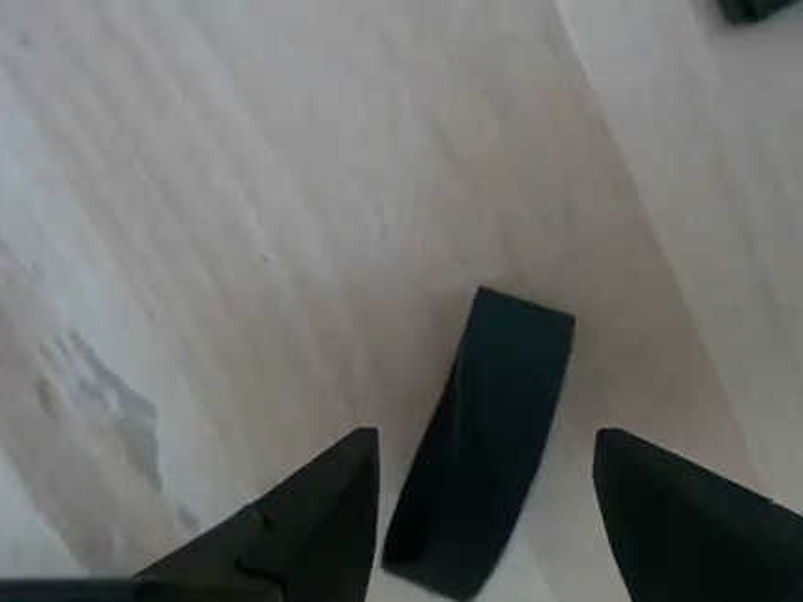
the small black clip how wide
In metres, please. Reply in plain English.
roughly 0.021 meters
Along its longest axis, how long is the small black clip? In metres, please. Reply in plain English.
Approximately 0.056 meters.
